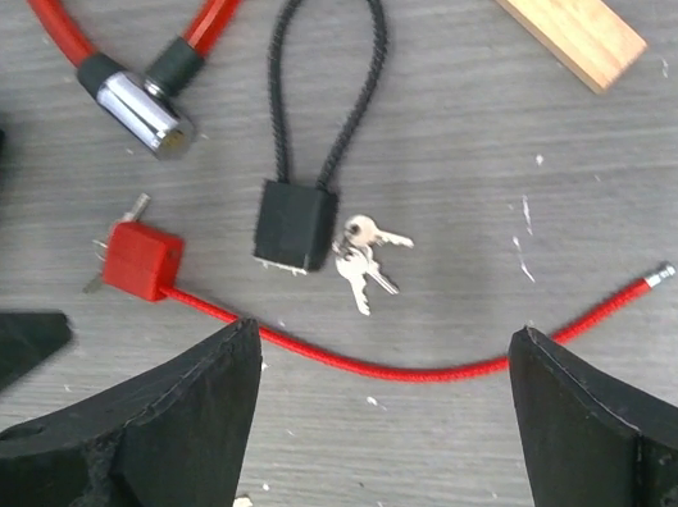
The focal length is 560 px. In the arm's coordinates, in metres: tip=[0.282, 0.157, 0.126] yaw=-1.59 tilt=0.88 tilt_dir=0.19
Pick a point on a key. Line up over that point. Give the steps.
Key: pixel (363, 232)
Where the gripper would land: (447, 304)
Offset right in the picture ≈ -0.040 m
Offset up in the picture ≈ 0.034 m
Picture right, in the arm's axes = (cos(yaw), sin(yaw)) = (cos(-1.59), sin(-1.59)) = (-0.019, -1.000)
Picture up, in the arm's axes = (-sin(yaw), cos(yaw)) = (1.000, -0.019)
Move = offset right * picture right + offset up * picture up = -0.040 * (-0.019, -1.000) + 0.034 * (1.000, -0.019) = (0.035, 0.039) m
Target = tip + move = (0.282, 0.157) + (0.035, 0.039) = (0.317, 0.196) m
Distance to move = sqrt(0.035^2 + 0.039^2) = 0.052 m
Lined up before moving (within 0.02 m)? 0.052 >= 0.02, so no
